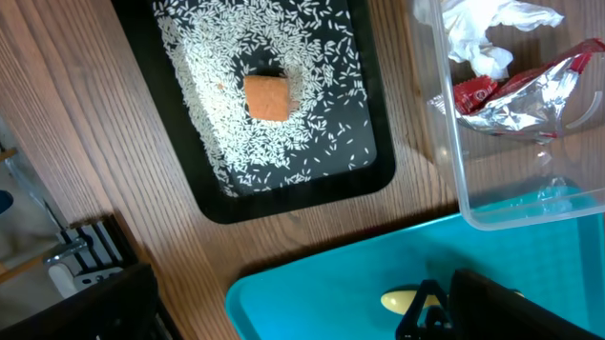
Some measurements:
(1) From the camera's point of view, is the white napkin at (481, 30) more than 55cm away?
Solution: no
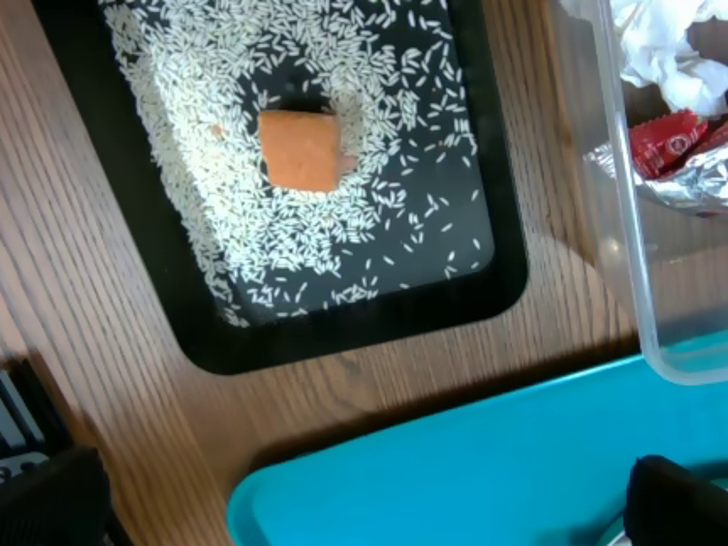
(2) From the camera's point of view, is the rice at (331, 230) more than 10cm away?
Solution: yes
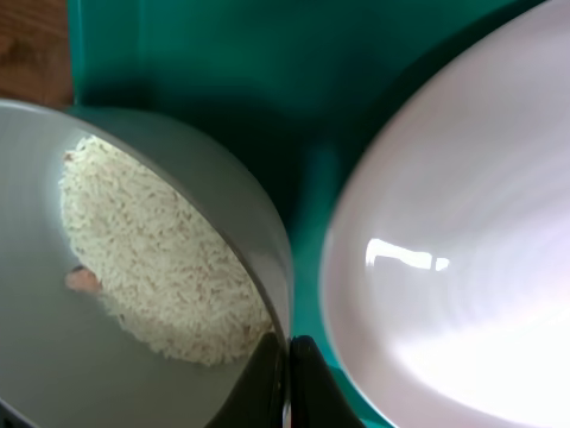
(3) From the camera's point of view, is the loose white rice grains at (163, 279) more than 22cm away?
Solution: no
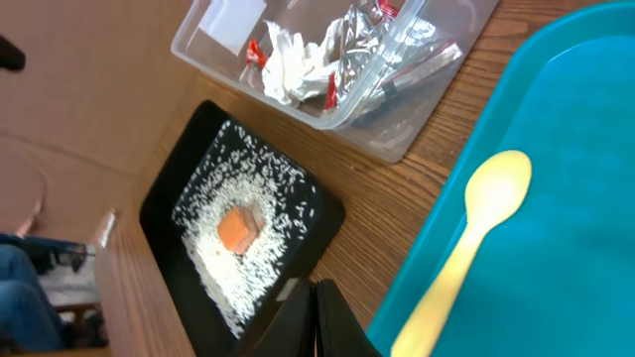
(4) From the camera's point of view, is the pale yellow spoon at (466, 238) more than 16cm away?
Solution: yes
